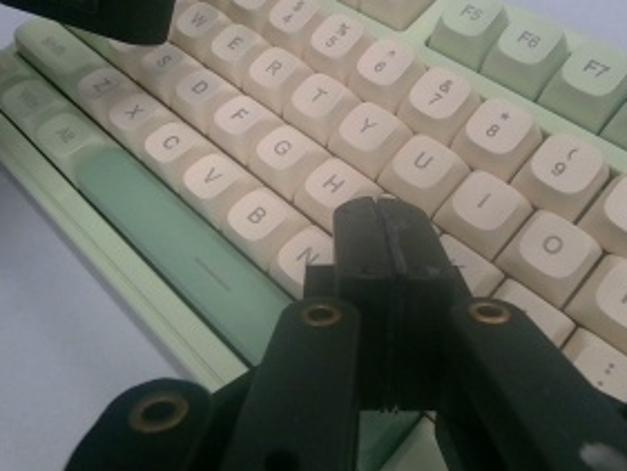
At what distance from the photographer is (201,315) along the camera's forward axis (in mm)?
123

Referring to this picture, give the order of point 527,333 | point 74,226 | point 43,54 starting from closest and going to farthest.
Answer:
point 527,333, point 74,226, point 43,54

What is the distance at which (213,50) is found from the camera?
0.512ft

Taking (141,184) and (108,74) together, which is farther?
(108,74)

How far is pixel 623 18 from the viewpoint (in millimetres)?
176

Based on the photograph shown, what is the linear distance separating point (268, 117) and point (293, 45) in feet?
0.093

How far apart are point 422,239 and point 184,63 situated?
0.355ft

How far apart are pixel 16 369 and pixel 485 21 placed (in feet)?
0.556

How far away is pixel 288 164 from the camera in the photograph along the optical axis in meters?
0.130

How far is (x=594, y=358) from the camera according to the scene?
0.095 meters

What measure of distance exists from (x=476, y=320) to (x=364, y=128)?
0.245 feet

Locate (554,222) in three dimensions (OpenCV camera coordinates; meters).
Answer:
(0.056, -0.003, 0.109)

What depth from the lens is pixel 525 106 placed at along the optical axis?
0.128 m

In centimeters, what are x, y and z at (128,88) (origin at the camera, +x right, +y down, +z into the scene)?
(-5.8, -4.6, 15.5)

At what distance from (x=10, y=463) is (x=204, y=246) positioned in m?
0.082

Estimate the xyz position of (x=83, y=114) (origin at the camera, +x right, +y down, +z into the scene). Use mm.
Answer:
(-73, -38, 159)

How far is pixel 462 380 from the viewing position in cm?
6.4

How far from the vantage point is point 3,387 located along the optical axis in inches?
5.78

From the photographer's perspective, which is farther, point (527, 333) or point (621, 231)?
point (621, 231)

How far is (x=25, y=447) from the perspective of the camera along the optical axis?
0.451ft

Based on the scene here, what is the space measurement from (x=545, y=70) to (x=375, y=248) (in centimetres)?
8.0

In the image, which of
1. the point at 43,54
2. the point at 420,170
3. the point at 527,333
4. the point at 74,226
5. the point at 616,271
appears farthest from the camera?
the point at 43,54

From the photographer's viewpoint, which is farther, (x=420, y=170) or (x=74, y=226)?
(x=74, y=226)
